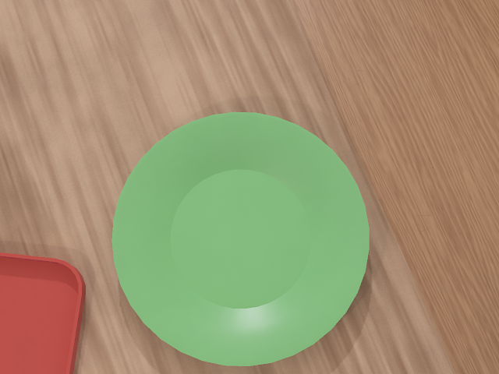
(1) Is the plate at pixel <240, 238> in excess of 50 inches from the lens?
Solution: No.
(2) Looking at this photo, what's the depth of the spot at pixel <164, 291>?
Solution: Around 18 inches.
(3) I need to know which of the spot at pixel <283, 121> and the spot at pixel <366, 156> is farther from the camera.
Solution: The spot at pixel <366, 156>.
(4) Work out how far the spot at pixel <242, 255> is from the camera's viewpoint.
Solution: Around 19 inches.
